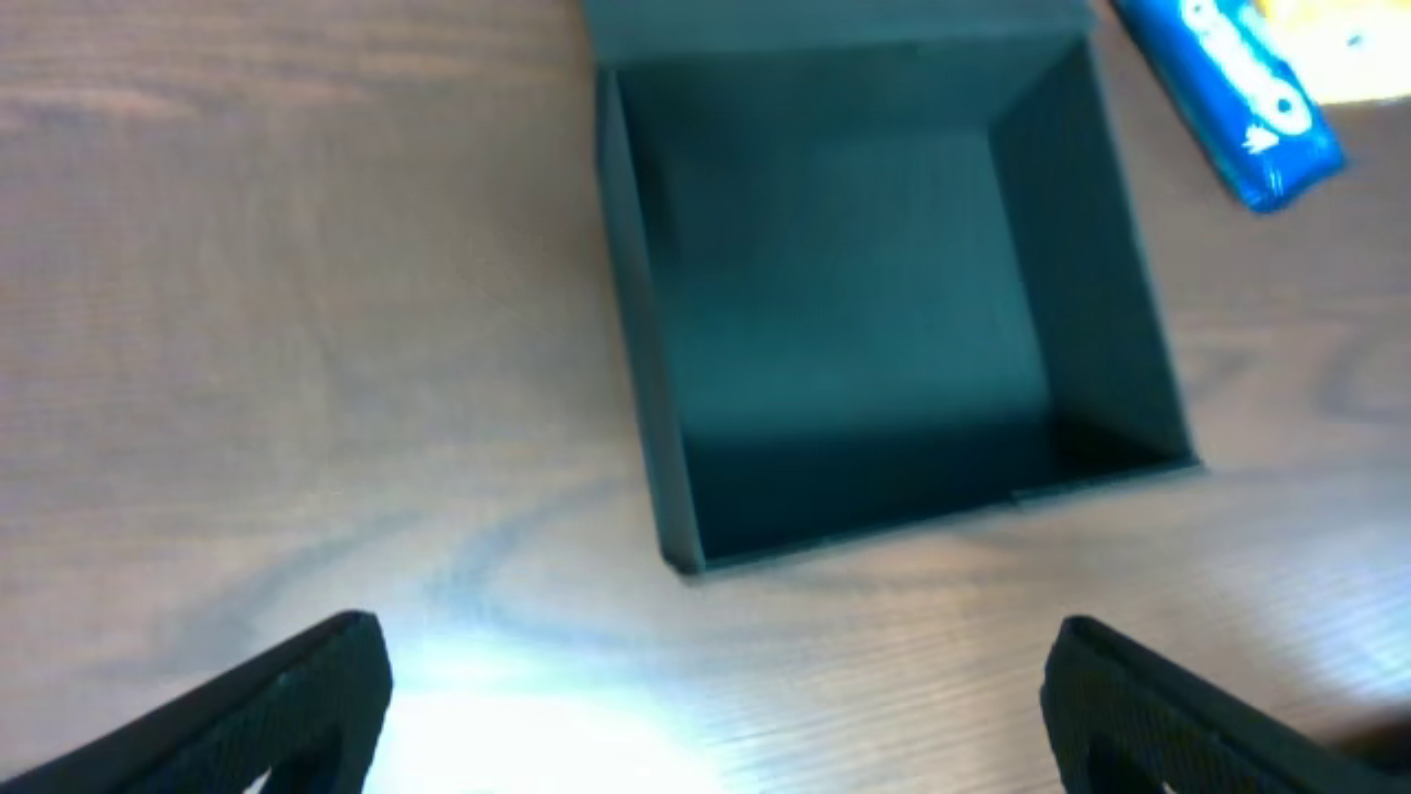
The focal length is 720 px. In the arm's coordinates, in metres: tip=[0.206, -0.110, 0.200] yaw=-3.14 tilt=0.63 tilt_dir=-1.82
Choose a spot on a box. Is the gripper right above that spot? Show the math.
Box: pixel (898, 356)
Going straight down, the gripper lands at: (614, 553)
Gap right in the picture ≈ 0.128 m
Gap up in the picture ≈ 0.090 m
Picture right, in the arm's axes = (cos(yaw), sin(yaw)) = (cos(-3.14), sin(-3.14)) = (-1.000, -0.002)
Picture up, in the arm's axes = (-sin(yaw), cos(yaw)) = (0.002, -1.000)
Move = gap right × picture right + gap up × picture up = 0.128 × (-1.000, -0.002) + 0.090 × (0.002, -1.000) = (-0.128, -0.090) m
Target = tip + move = (0.206, -0.110) + (-0.128, -0.090) = (0.078, -0.200) m
Distance to move = √((-0.128)² + (-0.090)²) = 0.156 m
Lined up (within 0.02 m)? 0.156 ≥ 0.02, so no
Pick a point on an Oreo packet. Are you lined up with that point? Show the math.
Oreo packet: pixel (1251, 113)
Going straight down, the gripper lands at: (614, 553)
Gap right in the picture ≈ 0.301 m
Gap up in the picture ≈ 0.213 m
Picture right, in the arm's axes = (cos(yaw), sin(yaw)) = (cos(-3.14), sin(-3.14)) = (-1.000, -0.002)
Picture up, in the arm's axes = (-sin(yaw), cos(yaw)) = (0.002, -1.000)
Move = gap right × picture right + gap up × picture up = 0.301 × (-1.000, -0.002) + 0.213 × (0.002, -1.000) = (-0.301, -0.214) m
Target = tip + move = (0.206, -0.110) + (-0.301, -0.214) = (-0.095, -0.324) m
Distance to move = √((-0.301)² + (-0.214)²) = 0.369 m
Lined up (within 0.02 m)? 0.369 ≥ 0.02, so no
